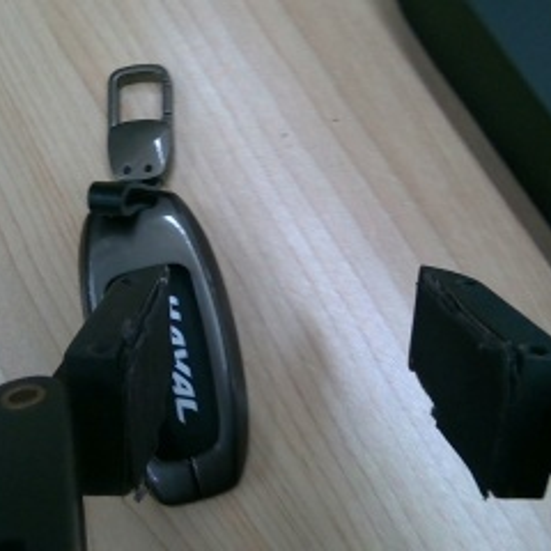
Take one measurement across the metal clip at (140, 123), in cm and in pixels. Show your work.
Physical size ≈ 1.9 cm
Opposite edges: (111, 123), (168, 123)
Size in the image = 168 - 111 = 57 px
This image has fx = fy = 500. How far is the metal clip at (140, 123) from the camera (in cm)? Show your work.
Depth = focal length · physical size / size in the image = 500 · 1.9 / 57 = 16.7 cm
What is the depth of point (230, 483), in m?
0.138
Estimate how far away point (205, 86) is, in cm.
17.1
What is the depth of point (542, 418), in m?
0.069
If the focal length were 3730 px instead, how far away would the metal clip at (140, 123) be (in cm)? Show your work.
Depth = focal length · physical size / size in the image = 3730 · 1.9 / 57 = 124.3 cm
